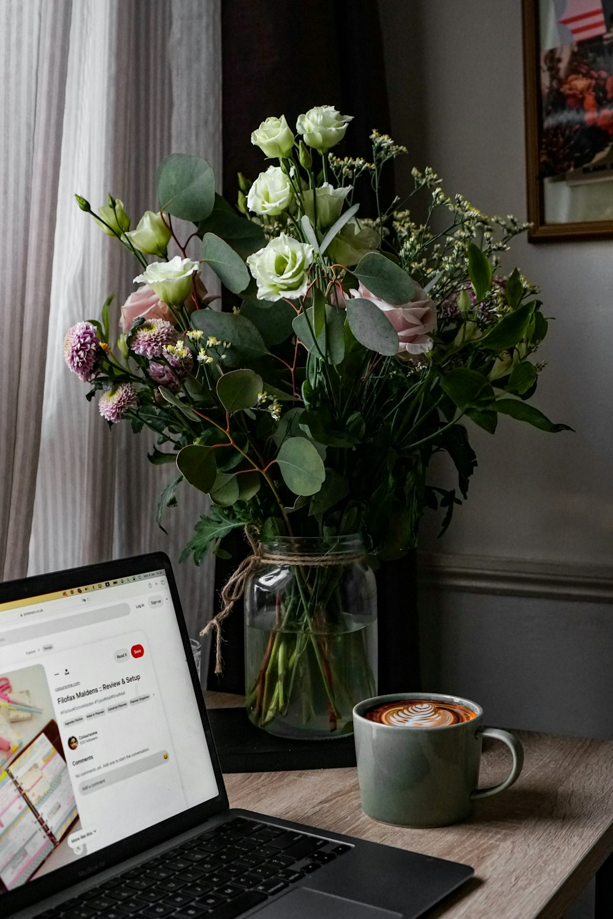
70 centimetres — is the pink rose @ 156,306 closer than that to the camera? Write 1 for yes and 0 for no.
0
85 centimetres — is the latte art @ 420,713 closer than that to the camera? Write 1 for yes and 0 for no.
0
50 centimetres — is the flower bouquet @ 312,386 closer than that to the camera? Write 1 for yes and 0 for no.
0
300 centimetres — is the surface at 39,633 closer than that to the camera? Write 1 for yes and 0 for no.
1
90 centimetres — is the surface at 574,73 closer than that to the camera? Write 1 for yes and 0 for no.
0
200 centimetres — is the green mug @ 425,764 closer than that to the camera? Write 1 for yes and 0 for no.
1
